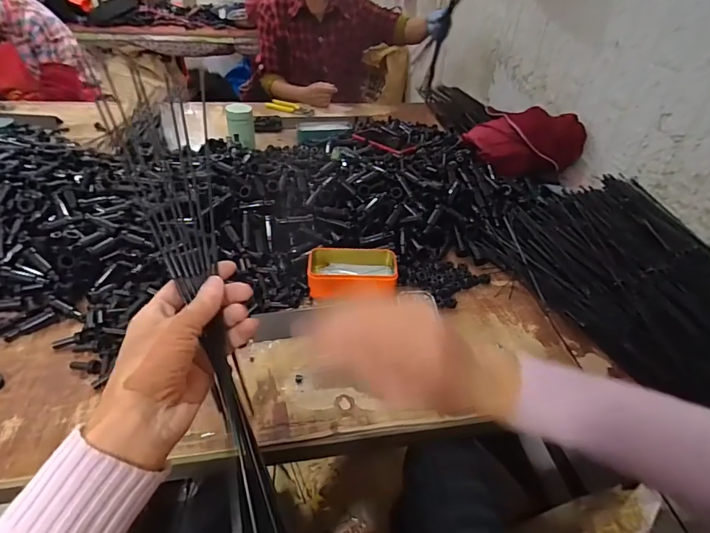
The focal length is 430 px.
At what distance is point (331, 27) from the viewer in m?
1.325

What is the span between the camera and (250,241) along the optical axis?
736 mm

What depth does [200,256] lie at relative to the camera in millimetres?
687

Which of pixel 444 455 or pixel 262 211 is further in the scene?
pixel 262 211

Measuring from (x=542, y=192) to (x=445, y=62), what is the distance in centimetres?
88.3

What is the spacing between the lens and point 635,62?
2.548 ft

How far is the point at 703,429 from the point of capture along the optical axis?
0.314 metres

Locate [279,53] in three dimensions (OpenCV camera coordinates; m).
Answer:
(-0.235, -0.667, 1.335)

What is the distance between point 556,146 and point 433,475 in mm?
710

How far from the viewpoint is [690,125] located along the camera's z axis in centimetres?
67.3

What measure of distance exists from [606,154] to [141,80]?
6.967ft

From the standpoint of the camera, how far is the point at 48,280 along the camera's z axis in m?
0.643

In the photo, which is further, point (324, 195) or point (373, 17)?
point (373, 17)

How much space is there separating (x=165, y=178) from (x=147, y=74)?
66.27 inches

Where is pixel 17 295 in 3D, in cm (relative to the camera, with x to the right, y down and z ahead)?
(-49.5, 4.3, 62.5)

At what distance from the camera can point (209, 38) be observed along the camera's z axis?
6.729ft

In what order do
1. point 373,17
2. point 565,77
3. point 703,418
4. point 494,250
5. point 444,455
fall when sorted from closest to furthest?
point 703,418 → point 444,455 → point 494,250 → point 565,77 → point 373,17

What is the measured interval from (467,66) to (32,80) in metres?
1.366

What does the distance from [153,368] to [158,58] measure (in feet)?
7.524

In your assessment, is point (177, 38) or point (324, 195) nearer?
point (324, 195)

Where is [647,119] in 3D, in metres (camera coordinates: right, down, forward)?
(0.520, -0.262, 0.760)

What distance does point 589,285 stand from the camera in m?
0.660

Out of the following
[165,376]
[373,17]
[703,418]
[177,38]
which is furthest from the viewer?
[177,38]
